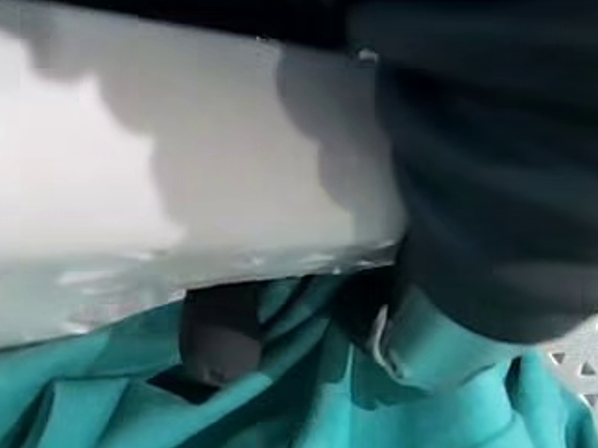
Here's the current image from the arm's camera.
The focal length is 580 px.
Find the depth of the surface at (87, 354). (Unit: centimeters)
11.2
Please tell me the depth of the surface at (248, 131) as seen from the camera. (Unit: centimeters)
5.8
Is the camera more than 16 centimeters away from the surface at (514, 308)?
no
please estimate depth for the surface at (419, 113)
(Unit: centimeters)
6.3
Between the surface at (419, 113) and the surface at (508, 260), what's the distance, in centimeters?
1.9
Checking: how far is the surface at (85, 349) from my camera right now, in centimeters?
11.1
